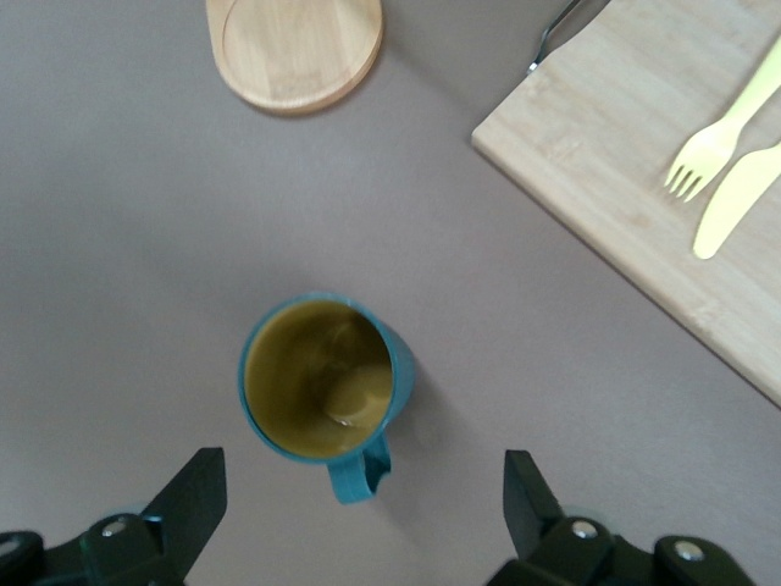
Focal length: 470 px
**Question:** What sideways direction in this view does the cup at [326, 375] need to be moved for it to be in line with the gripper?
**Answer:** Right.

**Question:** In camera terms, the target is the handle at [356, 476]: what left/right, up/down and forward/back move should the cup at [326, 375] make to get there? Roughly is fine.
**Answer:** 3cm right, 4cm down, 10cm back.

